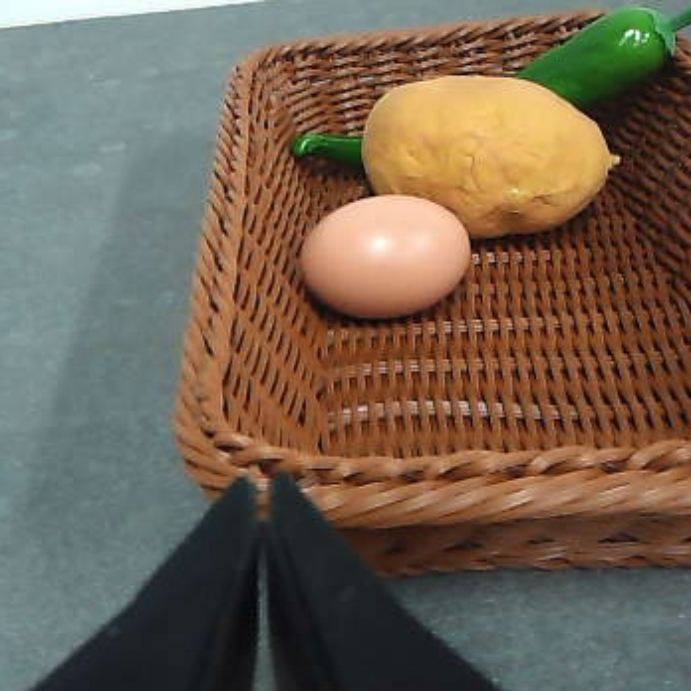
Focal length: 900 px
To carry the green pepper at 626,46 over to the pink egg at 388,255, should the arm head toward the right side of the frame?
Answer: no
From the camera's view, which side of the pink egg at 388,255 faces away from the green pepper at 626,46, left or right, so a sideways reach there won't hit the green pepper at 626,46?
Answer: left
